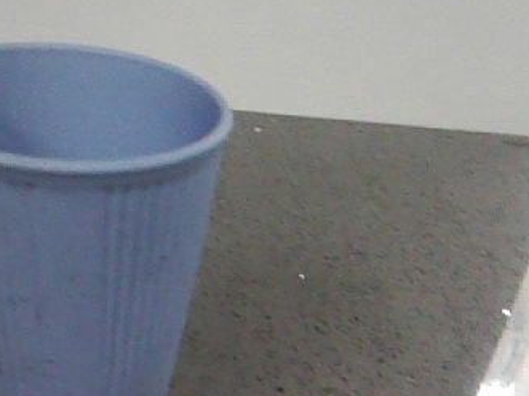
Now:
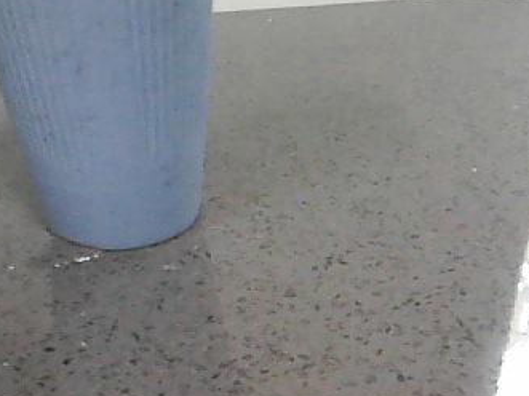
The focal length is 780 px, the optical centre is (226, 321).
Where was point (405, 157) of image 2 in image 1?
[388, 371]
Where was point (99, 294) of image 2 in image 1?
out of view
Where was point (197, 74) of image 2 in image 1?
[179, 318]
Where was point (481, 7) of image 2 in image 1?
[478, 153]
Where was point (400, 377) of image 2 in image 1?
out of view
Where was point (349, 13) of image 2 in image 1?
[342, 137]
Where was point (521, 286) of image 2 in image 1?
out of view
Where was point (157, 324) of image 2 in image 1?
out of view
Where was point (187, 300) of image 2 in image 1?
out of view
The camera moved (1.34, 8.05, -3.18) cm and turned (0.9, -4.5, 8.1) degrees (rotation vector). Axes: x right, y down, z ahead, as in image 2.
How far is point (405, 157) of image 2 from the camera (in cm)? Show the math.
Match in image 1: (388, 371)
Lens distortion: small
Without the rotation = (388, 371) rotated by (-0.9, 4.5, -8.1) degrees = (460, 356)
Parallax in y = 356 - 157 = 199 px
Pixels from centre = 356 - 321 = 35 px
Depth = (focal length · move down - pixels from centre · move ahead) / parallax = (780 · 8.05 - 35 · (-3.18)) / 199 = (6279 - (-111.3)) / 199 = 6390.3 / 199 = 32.1 cm
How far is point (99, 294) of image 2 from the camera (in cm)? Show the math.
Match in image 1: out of view, so can't triangulate
Estimated depth ≈ 24.6 cm
